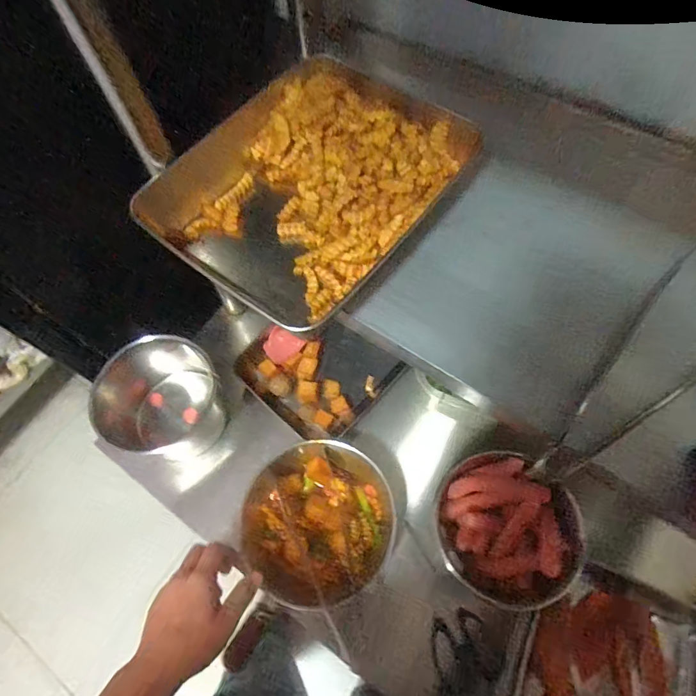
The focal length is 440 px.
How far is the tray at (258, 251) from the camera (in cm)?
47.1
